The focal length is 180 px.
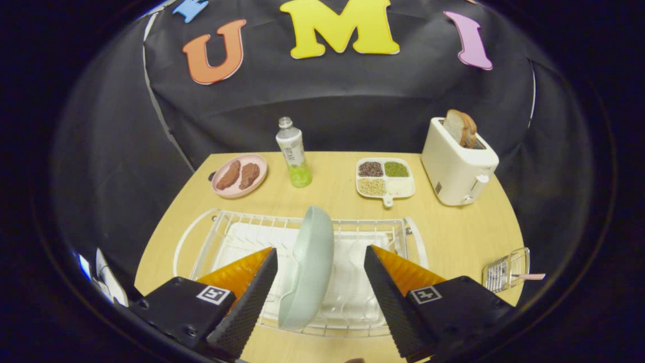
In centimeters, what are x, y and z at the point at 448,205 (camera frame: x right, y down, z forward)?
(33.9, 7.6, 40.1)

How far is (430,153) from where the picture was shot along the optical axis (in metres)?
0.45

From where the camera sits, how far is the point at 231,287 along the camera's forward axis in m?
0.08

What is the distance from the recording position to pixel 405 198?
43.9 cm

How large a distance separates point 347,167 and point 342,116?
21.5 cm

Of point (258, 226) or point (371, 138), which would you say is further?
point (371, 138)

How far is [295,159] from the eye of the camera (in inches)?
17.21

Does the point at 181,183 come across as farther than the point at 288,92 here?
Yes

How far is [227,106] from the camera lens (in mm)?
591

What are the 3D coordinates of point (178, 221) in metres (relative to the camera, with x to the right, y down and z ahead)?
(-0.457, 0.147, 0.426)

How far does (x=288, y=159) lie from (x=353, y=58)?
16.37 inches

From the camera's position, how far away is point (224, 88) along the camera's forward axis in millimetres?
530

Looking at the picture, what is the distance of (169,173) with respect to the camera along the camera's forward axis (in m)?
0.67

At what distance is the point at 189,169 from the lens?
806mm

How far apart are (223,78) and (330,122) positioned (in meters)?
0.47

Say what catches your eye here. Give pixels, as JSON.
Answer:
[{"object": "spoon", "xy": [530, 277]}, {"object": "small wire basket", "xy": [506, 270]}, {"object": "white wire dish rack", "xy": [212, 239]}, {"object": "pale green plate", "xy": [310, 267]}]

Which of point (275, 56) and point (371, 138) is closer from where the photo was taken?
point (275, 56)

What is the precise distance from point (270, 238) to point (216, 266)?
16.0 cm
